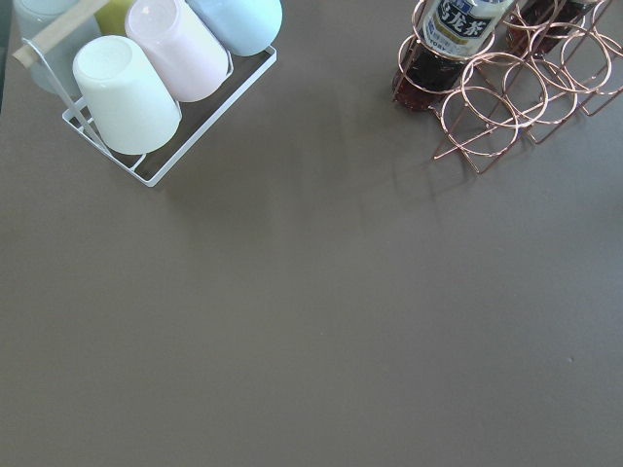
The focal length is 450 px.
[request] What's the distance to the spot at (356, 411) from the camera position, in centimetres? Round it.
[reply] The spot at (356, 411) sits about 45 centimetres away.
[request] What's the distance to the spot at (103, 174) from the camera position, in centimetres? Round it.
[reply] The spot at (103, 174) sits about 51 centimetres away.
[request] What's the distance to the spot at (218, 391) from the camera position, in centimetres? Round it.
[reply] The spot at (218, 391) sits about 45 centimetres away.
